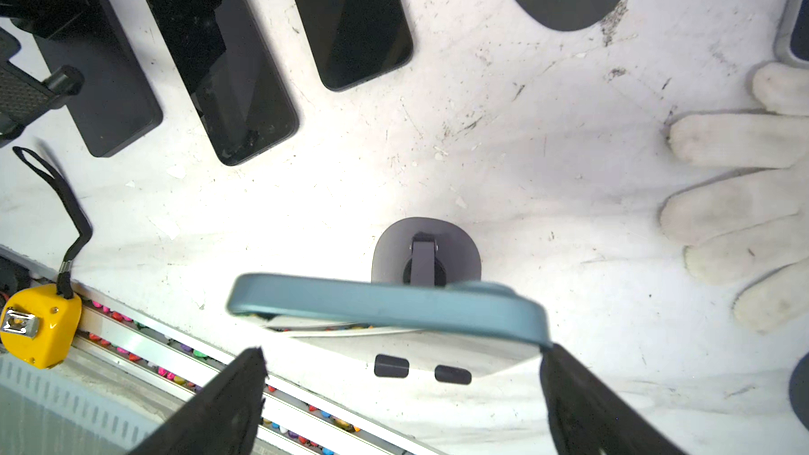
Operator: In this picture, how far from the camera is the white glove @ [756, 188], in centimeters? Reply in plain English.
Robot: Estimated at 19.3 cm.
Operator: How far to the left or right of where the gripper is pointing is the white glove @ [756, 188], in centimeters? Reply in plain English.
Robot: It comes to 22.8 cm to the right.
